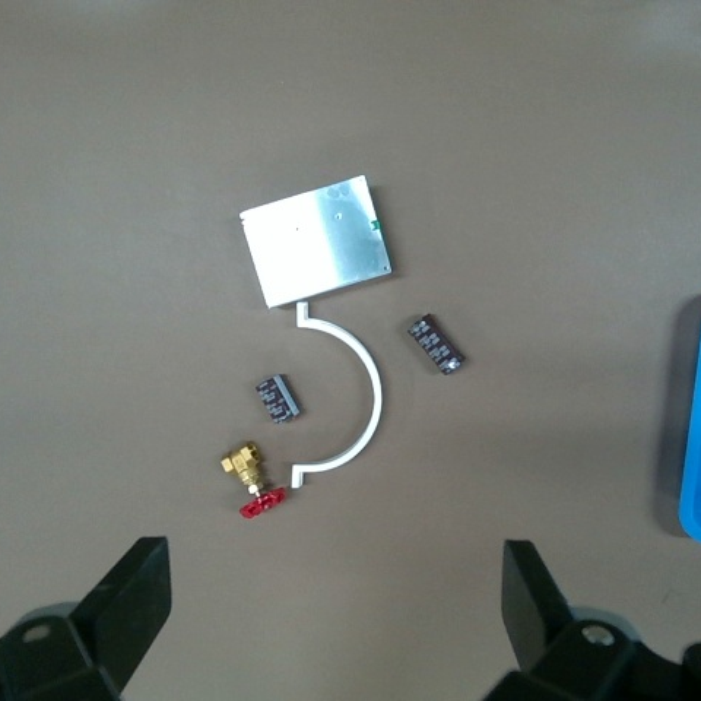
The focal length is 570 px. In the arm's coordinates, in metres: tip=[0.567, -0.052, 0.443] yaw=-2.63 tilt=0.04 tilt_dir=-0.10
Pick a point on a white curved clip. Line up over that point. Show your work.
White curved clip: at (303, 320)
Going straight down, the gripper lands at: (375, 388)
Offset right in the picture ≈ -0.073 m
Offset up in the picture ≈ 0.073 m
Picture right, in the arm's axes = (cos(yaw), sin(yaw)) = (cos(-2.63), sin(-2.63)) = (-0.872, -0.490)
Picture up, in the arm's axes = (-sin(yaw), cos(yaw)) = (0.490, -0.872)
Move = offset right · picture right + offset up · picture up = -0.073 · (-0.872, -0.490) + 0.073 · (0.490, -0.872) = (0.099, -0.028) m
Target = tip + move = (0.567, -0.052) + (0.099, -0.028) = (0.666, -0.080) m
Distance to move = √(0.099² + (-0.028)²) = 0.103 m
Lined up already (within 0.02 m)? 0.103 ≥ 0.02, so no
